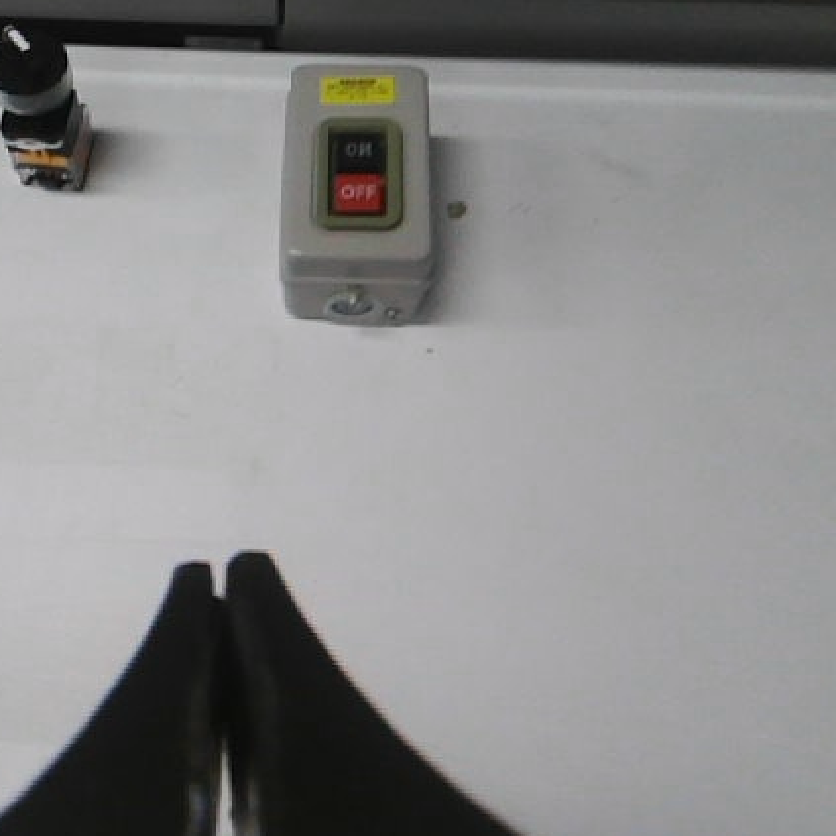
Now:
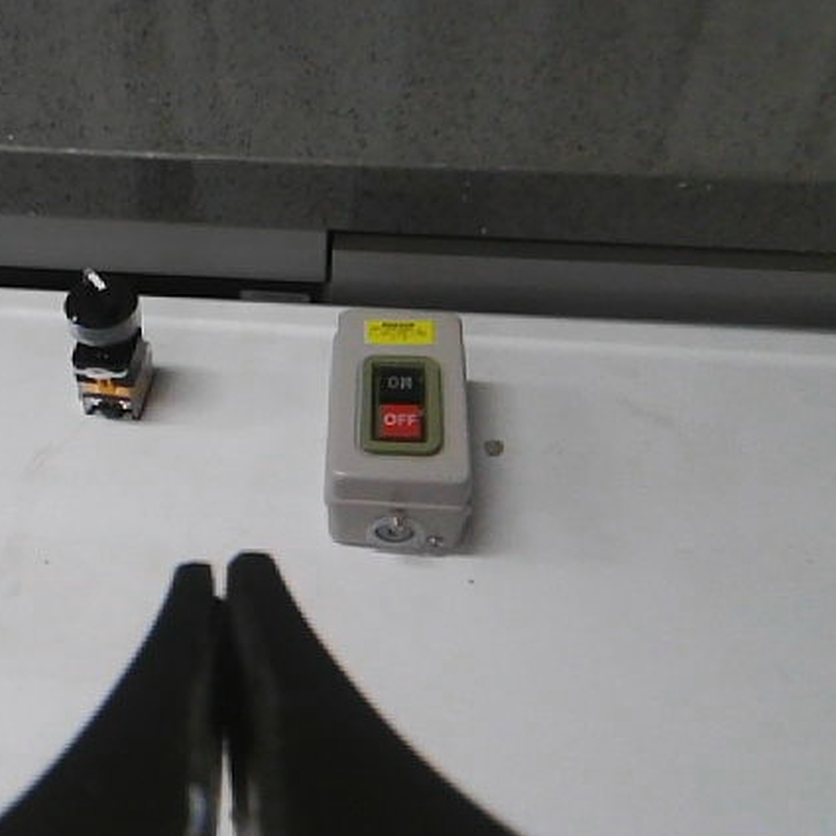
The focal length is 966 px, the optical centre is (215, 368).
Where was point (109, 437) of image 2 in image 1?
[50, 210]
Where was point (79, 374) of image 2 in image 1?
[10, 145]
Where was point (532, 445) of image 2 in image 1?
[492, 206]
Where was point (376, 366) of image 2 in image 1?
[333, 131]
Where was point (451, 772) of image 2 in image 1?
[402, 534]
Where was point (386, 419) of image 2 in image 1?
[343, 192]
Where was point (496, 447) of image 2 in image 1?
[459, 209]
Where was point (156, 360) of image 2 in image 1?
[94, 123]
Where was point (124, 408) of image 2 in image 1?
[63, 178]
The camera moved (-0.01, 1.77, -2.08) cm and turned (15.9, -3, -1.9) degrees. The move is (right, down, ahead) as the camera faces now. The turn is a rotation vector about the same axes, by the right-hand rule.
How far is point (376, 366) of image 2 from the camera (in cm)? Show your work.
Match in image 1: (333, 131)
Lens distortion: small
Corrected for the turn = (333, 131) rotated by (-15.9, 3, 1.9) degrees = (384, 408)
Parallax in y = 408 − 366 = 42 px
Pixels from centre = 408 − 368 = 40 px
Depth = (focal length × move down − pixels from centre × move ahead) ÷ parallax = (966 × 1.77 − 40 × (-2.08)) ÷ 42 = (1709.82 − (-83.2)) ÷ 42 = 1793.02 ÷ 42 = 42.7 cm
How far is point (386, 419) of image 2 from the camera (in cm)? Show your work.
Match in image 1: (343, 192)
Lens distortion: small
Corrected for the turn = (343, 192) rotated by (-15.9, 3, 1.9) degrees = (395, 467)
Parallax in y = 467 − 419 = 48 px
Pixels from centre = 467 − 368 = 99 px
Depth = (focal length × move down − pixels from centre × move ahead) ÷ parallax = (966 × 1.77 − 99 × (-2.08)) ÷ 48 = (1709.82 − (-205.92)) ÷ 48 = 1915.74 ÷ 48 = 39.9 cm
